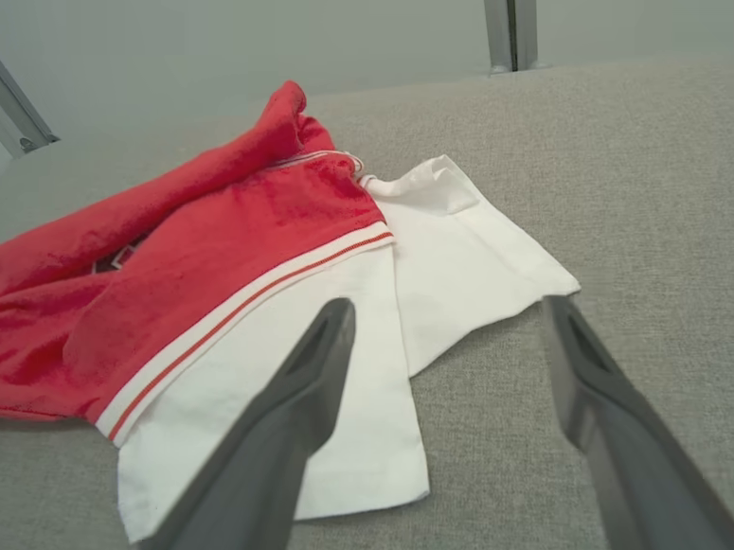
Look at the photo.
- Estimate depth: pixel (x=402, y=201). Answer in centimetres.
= 27
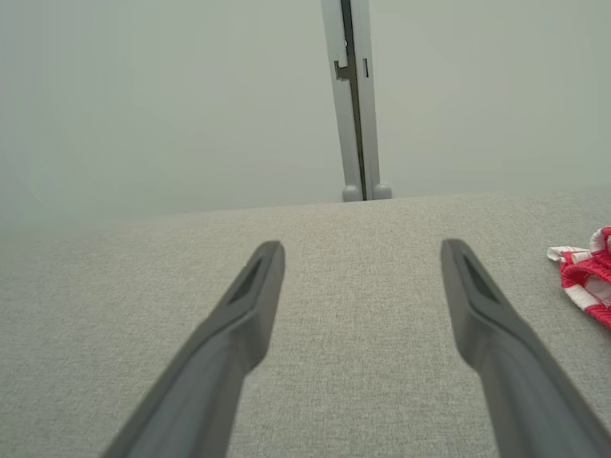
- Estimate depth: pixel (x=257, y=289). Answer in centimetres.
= 9
